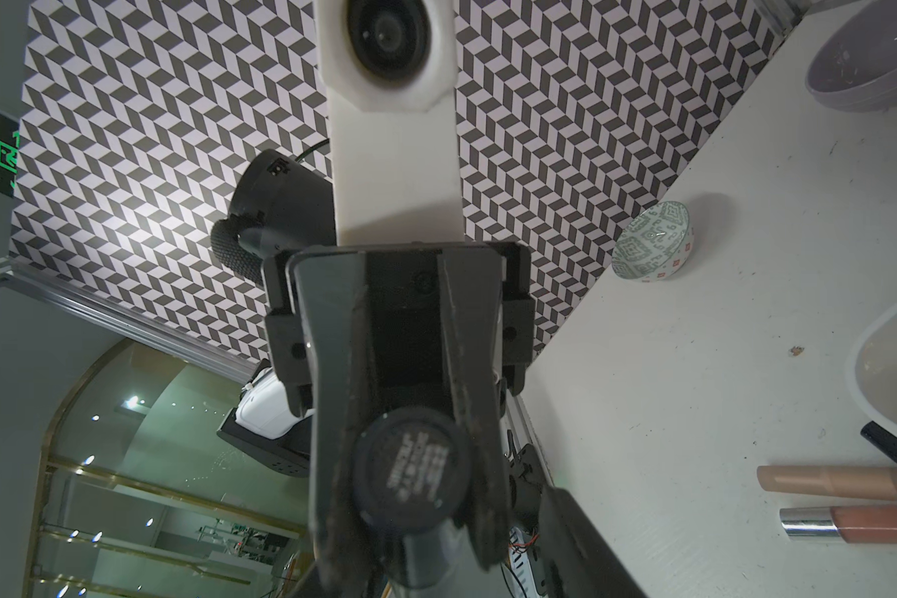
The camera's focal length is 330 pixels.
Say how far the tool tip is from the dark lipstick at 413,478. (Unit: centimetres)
It measures 4.6 cm.

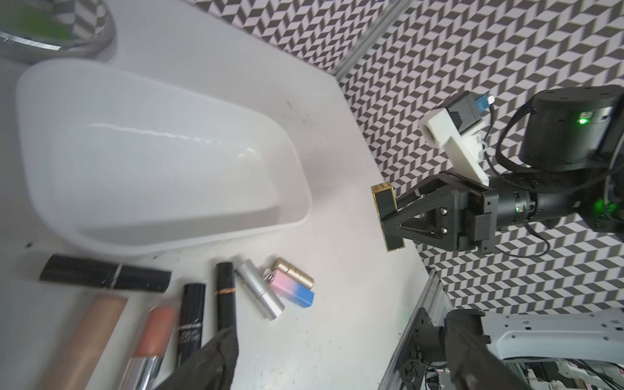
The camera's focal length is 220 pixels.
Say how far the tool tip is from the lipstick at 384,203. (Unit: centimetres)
It measures 17.3 cm.

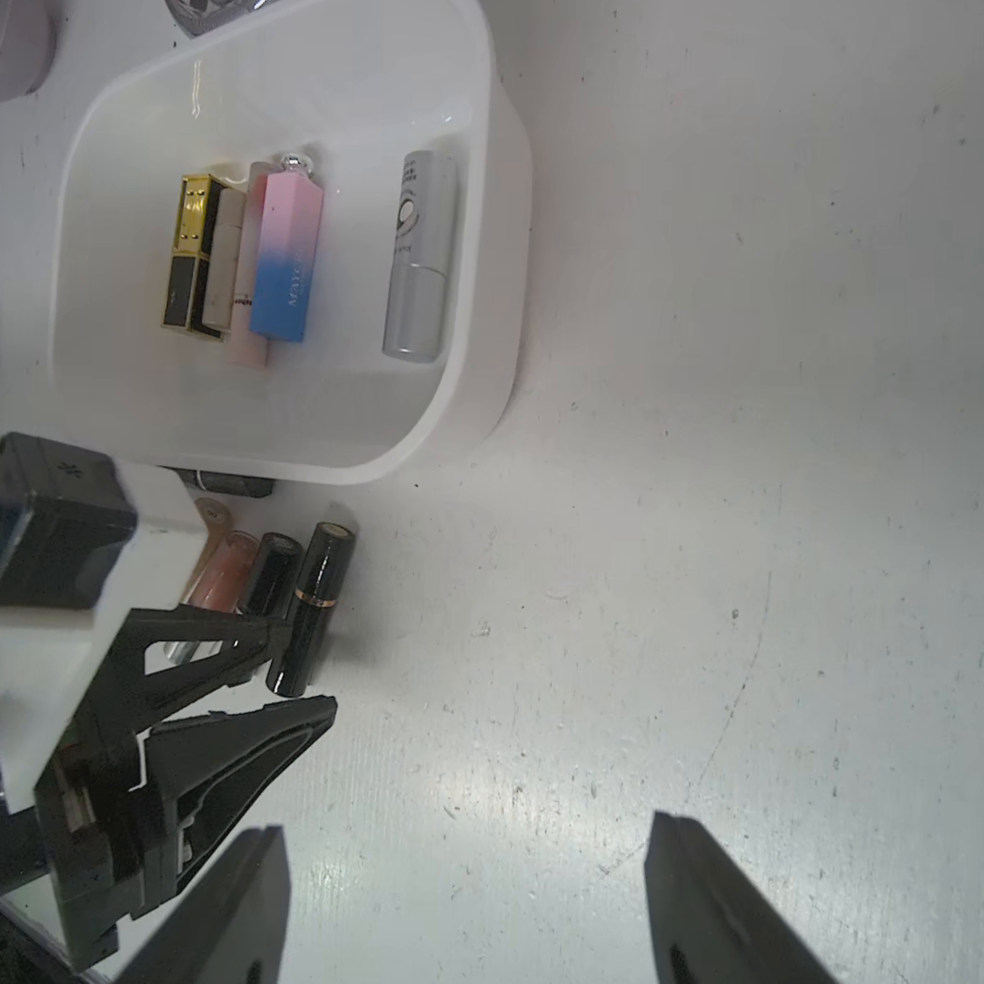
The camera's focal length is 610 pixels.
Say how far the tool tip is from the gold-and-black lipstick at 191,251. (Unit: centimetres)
It measures 30.5 cm.

